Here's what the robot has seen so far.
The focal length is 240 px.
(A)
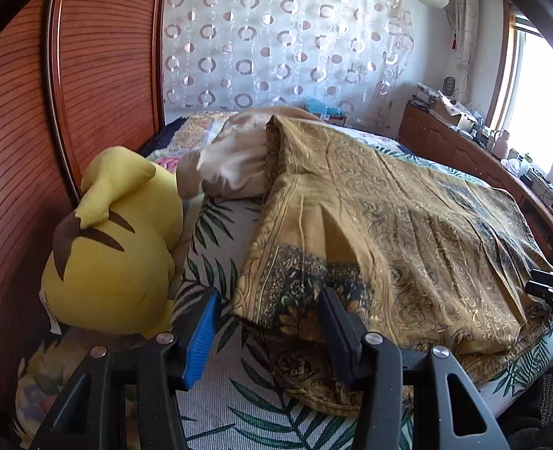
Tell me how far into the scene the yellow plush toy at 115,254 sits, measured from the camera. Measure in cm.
Around 26.9 centimetres.
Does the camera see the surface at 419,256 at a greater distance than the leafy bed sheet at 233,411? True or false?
True.
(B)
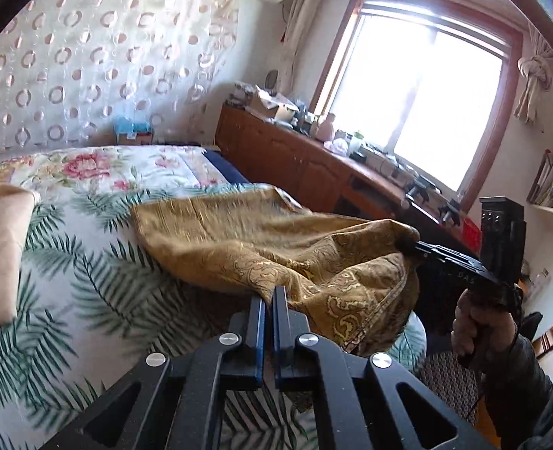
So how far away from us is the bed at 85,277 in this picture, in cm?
Around 19.0 centimetres.
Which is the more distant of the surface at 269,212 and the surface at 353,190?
The surface at 353,190.
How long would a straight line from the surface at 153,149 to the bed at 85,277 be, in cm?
Around 121.5 centimetres.
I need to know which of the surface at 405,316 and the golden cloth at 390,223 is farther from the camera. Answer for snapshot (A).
The golden cloth at 390,223.
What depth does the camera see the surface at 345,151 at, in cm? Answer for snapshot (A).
Around 28.6 centimetres.
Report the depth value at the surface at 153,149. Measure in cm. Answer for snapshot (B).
Around 118.5 centimetres.
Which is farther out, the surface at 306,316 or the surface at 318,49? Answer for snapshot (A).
The surface at 318,49.
